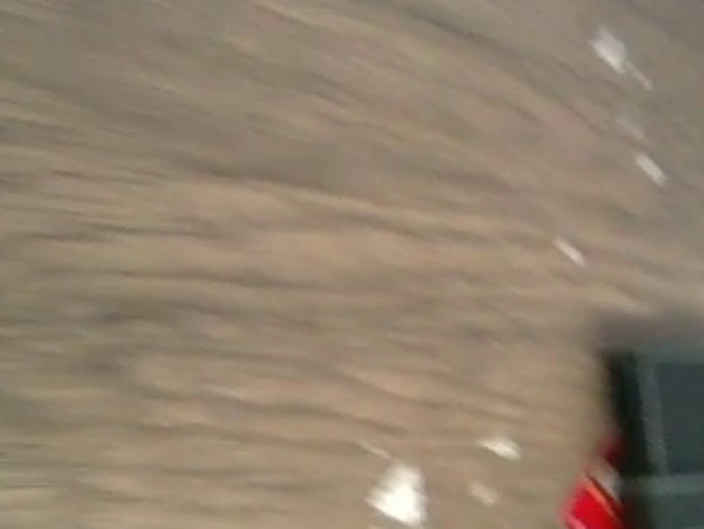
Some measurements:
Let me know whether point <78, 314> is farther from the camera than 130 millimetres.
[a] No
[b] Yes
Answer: b
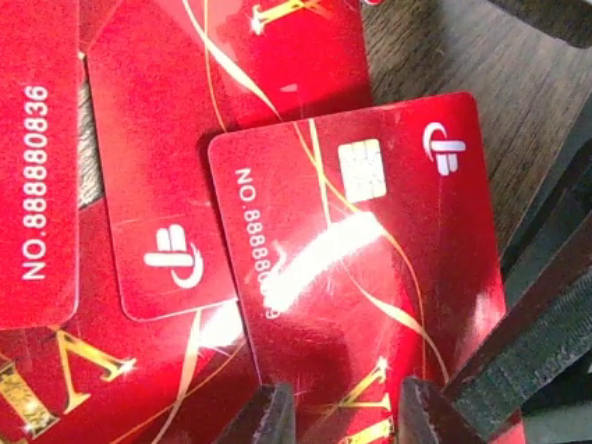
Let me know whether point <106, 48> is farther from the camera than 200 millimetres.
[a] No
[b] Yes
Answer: a
